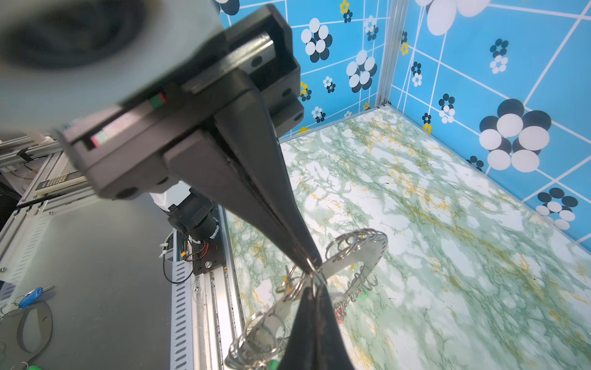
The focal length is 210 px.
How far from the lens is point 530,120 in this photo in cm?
49.2

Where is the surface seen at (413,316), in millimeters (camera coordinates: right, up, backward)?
(190, -243, -392)

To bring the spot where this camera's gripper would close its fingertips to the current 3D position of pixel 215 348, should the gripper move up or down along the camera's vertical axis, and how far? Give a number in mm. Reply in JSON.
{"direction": "down", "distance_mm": 241}

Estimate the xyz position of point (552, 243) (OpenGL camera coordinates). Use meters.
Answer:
(0.532, -0.134, -0.458)

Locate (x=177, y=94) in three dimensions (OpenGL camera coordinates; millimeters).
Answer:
(-52, 31, -80)

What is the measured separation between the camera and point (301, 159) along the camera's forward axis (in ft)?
2.258

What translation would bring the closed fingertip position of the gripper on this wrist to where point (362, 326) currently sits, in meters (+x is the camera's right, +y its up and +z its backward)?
(0.094, -0.208, -0.293)

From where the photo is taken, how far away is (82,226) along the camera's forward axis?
0.572m

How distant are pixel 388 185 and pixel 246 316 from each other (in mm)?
462

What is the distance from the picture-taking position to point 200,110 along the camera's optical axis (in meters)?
0.079

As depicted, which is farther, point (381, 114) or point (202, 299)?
point (381, 114)

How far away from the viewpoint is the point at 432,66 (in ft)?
2.220

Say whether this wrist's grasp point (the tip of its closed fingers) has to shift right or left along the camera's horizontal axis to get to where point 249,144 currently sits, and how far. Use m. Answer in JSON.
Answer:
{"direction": "left", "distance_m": 0.024}

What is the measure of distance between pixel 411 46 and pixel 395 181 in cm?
46.5

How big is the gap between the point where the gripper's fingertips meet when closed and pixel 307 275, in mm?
9

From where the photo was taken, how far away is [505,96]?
0.523 meters

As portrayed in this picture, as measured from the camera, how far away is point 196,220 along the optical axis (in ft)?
1.422

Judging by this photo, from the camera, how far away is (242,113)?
81 millimetres

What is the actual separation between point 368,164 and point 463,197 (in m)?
0.260

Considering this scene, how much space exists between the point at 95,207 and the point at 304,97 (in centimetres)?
73.3

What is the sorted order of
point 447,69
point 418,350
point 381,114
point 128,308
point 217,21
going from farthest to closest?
1. point 381,114
2. point 447,69
3. point 128,308
4. point 418,350
5. point 217,21

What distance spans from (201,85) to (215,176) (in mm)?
34

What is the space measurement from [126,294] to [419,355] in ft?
1.959

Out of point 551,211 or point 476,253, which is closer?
point 476,253

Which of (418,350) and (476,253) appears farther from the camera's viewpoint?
(476,253)

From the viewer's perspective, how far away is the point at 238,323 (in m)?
0.404

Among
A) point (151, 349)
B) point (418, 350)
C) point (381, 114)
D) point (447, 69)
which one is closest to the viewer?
point (418, 350)
